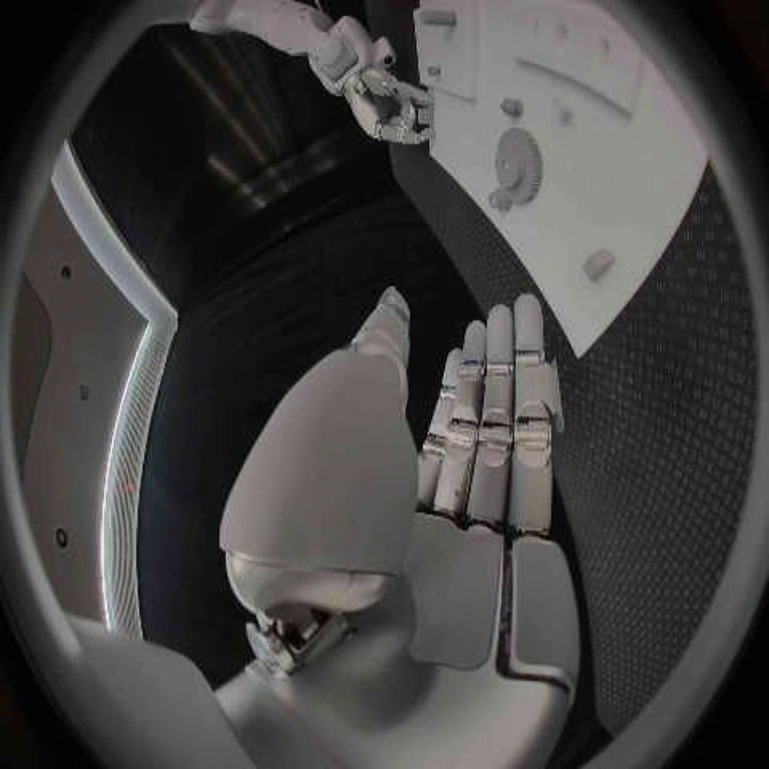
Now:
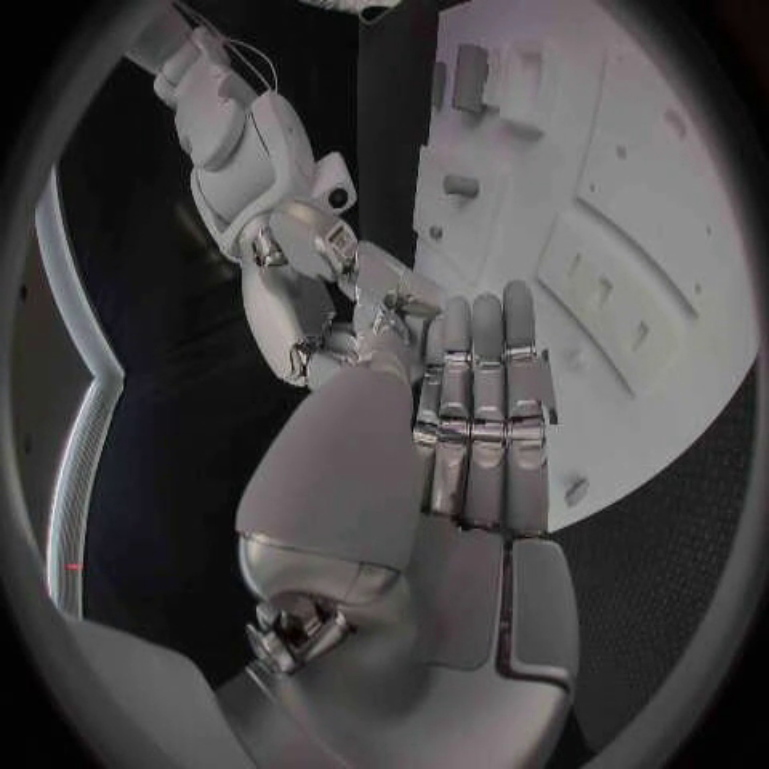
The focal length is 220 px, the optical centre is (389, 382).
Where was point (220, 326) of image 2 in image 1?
[264, 251]
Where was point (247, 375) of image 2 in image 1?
[291, 286]
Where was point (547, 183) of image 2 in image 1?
out of view
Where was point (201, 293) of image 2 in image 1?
[242, 225]
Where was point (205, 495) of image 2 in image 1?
[253, 395]
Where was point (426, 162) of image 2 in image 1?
[419, 20]
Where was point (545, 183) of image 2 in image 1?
out of view
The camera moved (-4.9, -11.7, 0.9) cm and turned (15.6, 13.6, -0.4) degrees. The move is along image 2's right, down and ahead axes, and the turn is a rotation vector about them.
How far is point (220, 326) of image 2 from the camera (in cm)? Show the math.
Same point in image 1: (264, 251)
Lens distortion: too large to triangulate
Depth by eye ≈ 142.9 cm
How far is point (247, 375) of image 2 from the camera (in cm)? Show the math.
Same point in image 1: (291, 286)
Lens distortion: too large to triangulate
Depth by eye ≈ 109.1 cm
